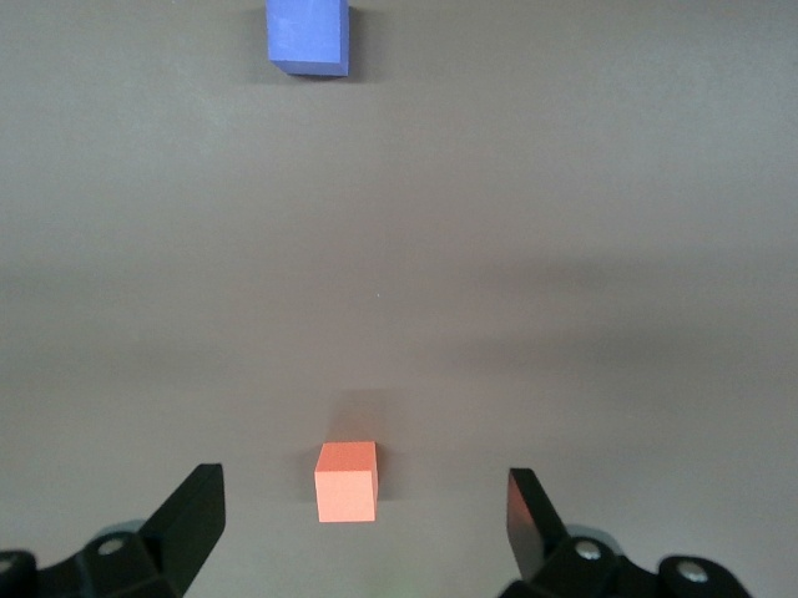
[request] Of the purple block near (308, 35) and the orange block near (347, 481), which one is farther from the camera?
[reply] the orange block
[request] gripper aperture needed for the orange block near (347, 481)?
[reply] 6.9 centimeters
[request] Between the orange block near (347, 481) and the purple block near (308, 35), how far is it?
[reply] 42.7 centimeters
